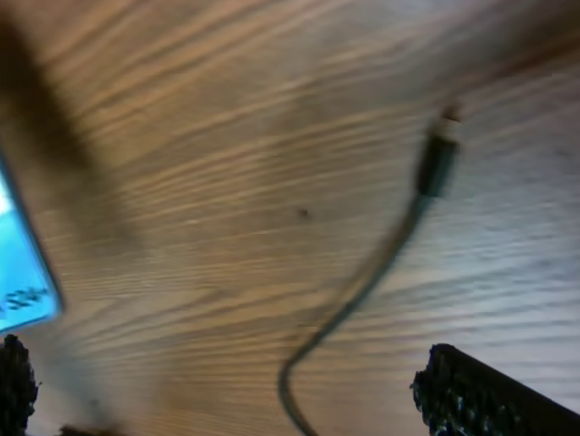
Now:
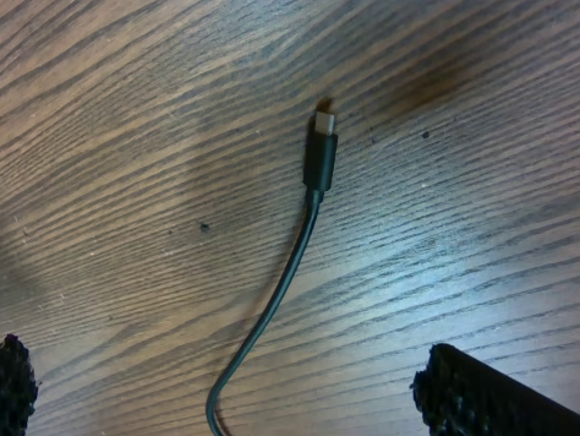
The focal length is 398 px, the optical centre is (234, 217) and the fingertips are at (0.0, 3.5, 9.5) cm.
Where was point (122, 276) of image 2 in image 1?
[218, 245]
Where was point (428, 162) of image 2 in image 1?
[560, 182]
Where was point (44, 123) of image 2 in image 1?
[164, 98]
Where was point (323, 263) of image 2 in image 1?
[418, 266]
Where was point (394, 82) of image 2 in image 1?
[537, 94]
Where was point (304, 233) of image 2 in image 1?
[404, 235]
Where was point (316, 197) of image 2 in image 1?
[423, 202]
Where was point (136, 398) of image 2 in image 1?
[212, 355]
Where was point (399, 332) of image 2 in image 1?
[488, 346]
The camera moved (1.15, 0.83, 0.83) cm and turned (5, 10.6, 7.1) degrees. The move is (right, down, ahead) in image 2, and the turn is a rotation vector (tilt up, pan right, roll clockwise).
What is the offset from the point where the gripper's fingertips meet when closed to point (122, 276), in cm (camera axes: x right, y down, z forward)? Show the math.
In image 1: (218, 245)
Lens distortion: small
Corrected for the turn = (218, 245) rotated by (-5, -10.6, -7.1) degrees = (148, 288)
Parallax in x = 148 - 122 = 26 px
Pixels from centre = 148 - 234 = -86 px
Depth = (focal length · move right - pixels from centre · move ahead) / parallax = (398 · 1.15 - (-86) · 0.83) / 26 = (457.7 - (-71.38)) / 26 = 529.08 / 26 = 20.3 cm
Right of the camera = (x - centre x) · depth / focal length = (122 - 234) · 20.3 / 398 = -5.7 cm
Down from the camera = (y - centre y) · depth / focal length = (276 - 217) · 20.3 / 398 = 3.0 cm
Offset = (right, down, depth) - fingertips = (-5.7, 3.0, 20.3) - (0.0, 3.5, 9.5) = (-5.7, -0.5, 10.8) cm
Would the fingertips close on that exact spot? no
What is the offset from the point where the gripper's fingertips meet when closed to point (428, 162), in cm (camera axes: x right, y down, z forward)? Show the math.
In image 1: (560, 182)
Lens distortion: small
Corrected for the turn = (560, 182) rotated by (-5, -10.6, -7.1) degrees = (447, 188)
Parallax in y = 188 - 162 = 26 px
Pixels from centre = 188 - 217 = -29 px
Depth = (focal length · move down - pixels from centre · move ahead) / parallax = (398 · 0.83 - (-29) · 0.83) / 26 = (330.34 - (-24.07)) / 26 = 354.41 / 26 = 13.6 cm
Right of the camera = (x - centre x) · depth / focal length = (428 - 234) · 13.6 / 398 = 6.6 cm
Down from the camera = (y - centre y) · depth / focal length = (162 - 217) · 13.6 / 398 = -1.9 cm
Offset = (right, down, depth) - fingertips = (6.6, -1.9, 13.6) - (0.0, 3.5, 9.5) = (6.6, -5.4, 4.1) cm
Would the fingertips close on that exact spot? no
